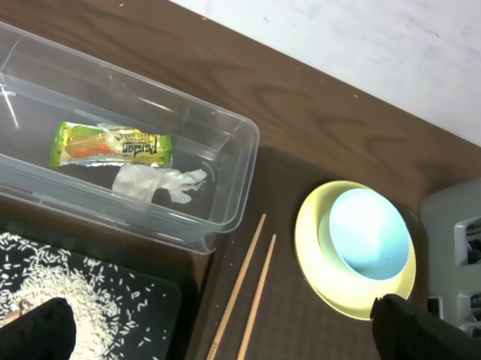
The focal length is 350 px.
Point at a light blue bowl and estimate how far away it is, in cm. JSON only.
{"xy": [369, 230], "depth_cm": 47.7}
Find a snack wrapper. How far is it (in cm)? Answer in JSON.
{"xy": [106, 144], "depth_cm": 40.9}
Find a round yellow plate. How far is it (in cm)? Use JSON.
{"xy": [350, 292], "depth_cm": 44.9}
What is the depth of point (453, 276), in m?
0.448
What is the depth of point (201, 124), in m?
0.406
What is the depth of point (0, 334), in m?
0.071
